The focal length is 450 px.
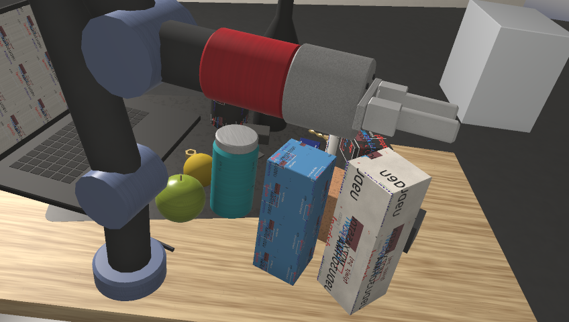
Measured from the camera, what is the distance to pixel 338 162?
0.796 meters

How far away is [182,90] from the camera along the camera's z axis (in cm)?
244.7

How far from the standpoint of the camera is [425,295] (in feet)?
2.147

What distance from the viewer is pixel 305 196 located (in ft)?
1.800

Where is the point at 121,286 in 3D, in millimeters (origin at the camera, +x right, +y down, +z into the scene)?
(-202, 155, 559)

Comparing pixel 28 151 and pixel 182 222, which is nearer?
pixel 182 222

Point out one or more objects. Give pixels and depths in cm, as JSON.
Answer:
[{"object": "jar", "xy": [233, 170], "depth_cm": 66.9}, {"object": "box", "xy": [292, 208], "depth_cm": 56.8}, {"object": "ball", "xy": [199, 168], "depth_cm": 74.9}]

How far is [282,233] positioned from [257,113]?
41.7 cm

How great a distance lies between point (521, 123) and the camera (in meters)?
2.551

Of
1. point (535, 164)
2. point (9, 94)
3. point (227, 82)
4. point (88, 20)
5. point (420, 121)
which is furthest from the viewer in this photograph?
point (535, 164)

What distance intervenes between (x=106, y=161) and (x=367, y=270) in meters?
0.332

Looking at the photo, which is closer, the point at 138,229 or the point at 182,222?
the point at 138,229

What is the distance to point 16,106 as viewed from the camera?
79.0 cm

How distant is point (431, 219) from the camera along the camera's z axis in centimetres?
80.1

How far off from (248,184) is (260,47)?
367 mm

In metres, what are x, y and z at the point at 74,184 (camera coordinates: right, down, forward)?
(-0.340, 0.038, 0.732)

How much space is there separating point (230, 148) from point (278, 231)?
0.465ft

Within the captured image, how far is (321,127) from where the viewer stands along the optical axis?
35.3cm
